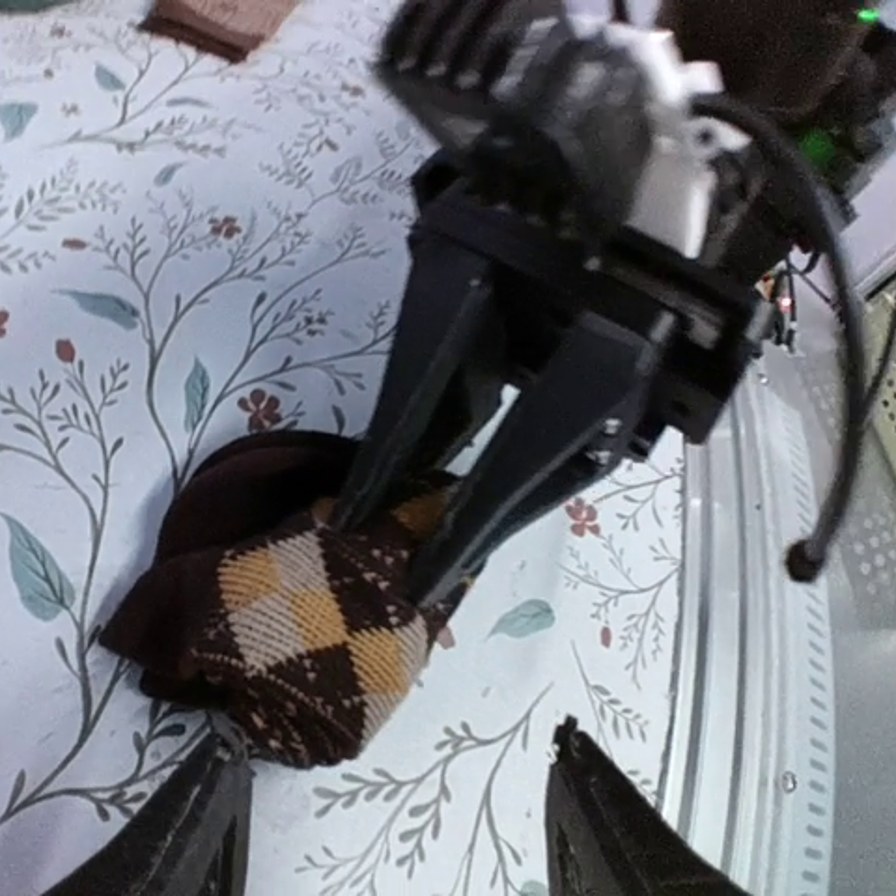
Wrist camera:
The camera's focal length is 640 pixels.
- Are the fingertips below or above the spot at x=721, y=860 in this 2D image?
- The fingertips appear above the spot at x=721, y=860 in the 2D image.
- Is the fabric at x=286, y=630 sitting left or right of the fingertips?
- Should be left.
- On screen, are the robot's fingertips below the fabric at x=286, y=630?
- Yes.
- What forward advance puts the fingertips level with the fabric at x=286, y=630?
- I'd say 33 millimeters.
